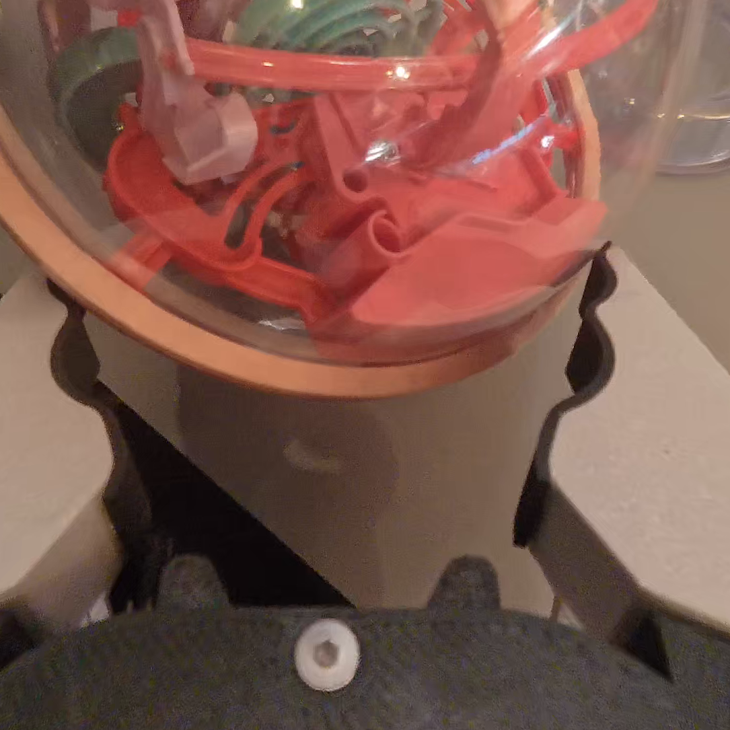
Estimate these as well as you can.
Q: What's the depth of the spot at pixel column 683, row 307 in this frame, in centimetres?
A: Looks like 21.0 cm.
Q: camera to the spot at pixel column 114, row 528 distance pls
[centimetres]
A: Its depth is about 7.1 cm.
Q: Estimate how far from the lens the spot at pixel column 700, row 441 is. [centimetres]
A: 8.1 cm, roughly.
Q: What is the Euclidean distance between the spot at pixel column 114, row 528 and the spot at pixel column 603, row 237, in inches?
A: My estimate is 3.6 in.
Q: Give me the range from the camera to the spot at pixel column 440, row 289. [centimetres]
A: Approximately 9.0 cm.
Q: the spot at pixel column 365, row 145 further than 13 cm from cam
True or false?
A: False.
